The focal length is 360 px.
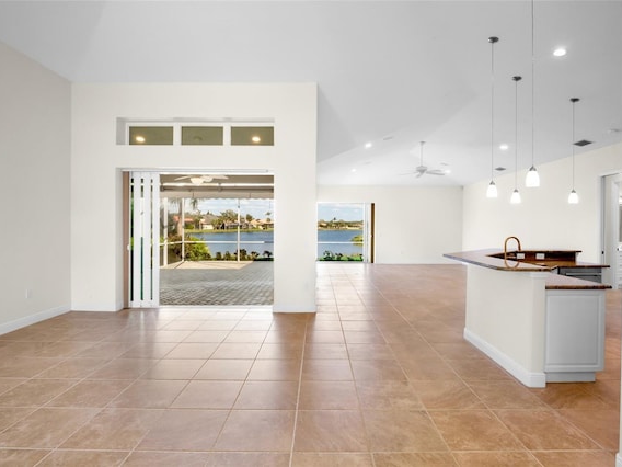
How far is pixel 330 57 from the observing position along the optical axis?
471cm

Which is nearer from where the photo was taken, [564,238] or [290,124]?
[290,124]

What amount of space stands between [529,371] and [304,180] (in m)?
3.61

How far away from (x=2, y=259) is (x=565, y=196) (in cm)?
1019

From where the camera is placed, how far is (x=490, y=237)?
1098cm

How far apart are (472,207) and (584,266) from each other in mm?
7481

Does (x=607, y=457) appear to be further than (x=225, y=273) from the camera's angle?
No

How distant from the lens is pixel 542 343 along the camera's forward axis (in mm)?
2871

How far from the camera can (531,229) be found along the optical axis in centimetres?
913

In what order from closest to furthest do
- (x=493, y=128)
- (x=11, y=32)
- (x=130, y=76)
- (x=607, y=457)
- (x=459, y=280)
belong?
(x=607, y=457) < (x=11, y=32) < (x=130, y=76) < (x=493, y=128) < (x=459, y=280)

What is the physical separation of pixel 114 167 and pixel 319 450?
4.98 m

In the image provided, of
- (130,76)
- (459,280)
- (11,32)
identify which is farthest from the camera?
(459,280)

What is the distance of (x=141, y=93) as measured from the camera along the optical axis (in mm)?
5399

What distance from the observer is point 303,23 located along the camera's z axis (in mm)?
4129

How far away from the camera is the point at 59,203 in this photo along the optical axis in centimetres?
516

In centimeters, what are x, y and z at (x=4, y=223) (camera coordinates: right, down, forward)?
(-353, -12, 429)

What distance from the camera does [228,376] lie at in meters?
3.10

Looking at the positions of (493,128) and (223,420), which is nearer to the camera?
(223,420)

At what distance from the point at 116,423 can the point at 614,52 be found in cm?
653

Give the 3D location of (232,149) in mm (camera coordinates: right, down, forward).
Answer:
(-1157, -1243, 5397)

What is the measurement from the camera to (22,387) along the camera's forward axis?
9.55ft

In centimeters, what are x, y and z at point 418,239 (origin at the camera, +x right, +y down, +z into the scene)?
(389, 21, 1292)

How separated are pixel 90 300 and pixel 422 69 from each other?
588cm
